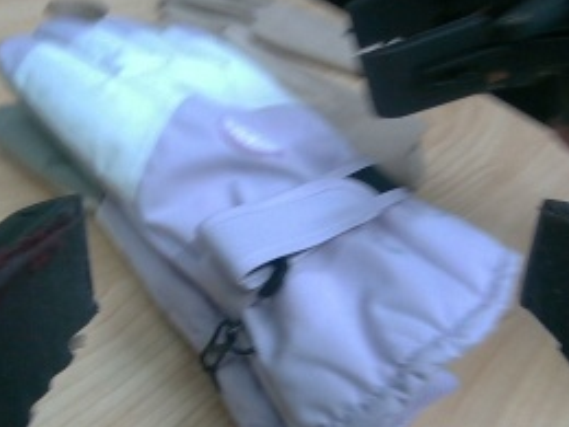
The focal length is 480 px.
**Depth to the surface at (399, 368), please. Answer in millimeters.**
142 mm from the camera.

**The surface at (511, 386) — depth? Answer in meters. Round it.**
Approximately 0.23 m.

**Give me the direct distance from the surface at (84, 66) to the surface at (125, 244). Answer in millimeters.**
They're about 81 mm apart.

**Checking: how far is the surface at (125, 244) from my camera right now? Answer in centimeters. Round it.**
21 cm, roughly.

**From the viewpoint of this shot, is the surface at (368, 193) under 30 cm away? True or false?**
True

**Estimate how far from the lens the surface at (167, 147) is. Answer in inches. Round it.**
It's 7 in away.

